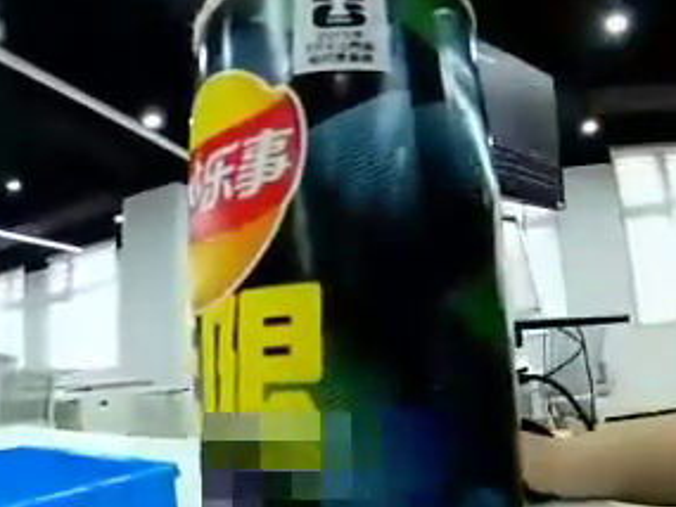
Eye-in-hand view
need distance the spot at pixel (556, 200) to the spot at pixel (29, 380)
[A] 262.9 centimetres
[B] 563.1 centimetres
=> A
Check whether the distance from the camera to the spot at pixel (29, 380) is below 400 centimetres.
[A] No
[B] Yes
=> B
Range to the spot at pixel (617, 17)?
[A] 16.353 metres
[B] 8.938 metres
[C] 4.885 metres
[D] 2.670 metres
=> D
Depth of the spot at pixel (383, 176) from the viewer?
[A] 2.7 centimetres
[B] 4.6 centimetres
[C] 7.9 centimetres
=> C
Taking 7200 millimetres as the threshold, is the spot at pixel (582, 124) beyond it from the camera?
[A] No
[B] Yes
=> A
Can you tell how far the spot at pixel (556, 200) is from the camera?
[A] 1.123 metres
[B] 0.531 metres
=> A
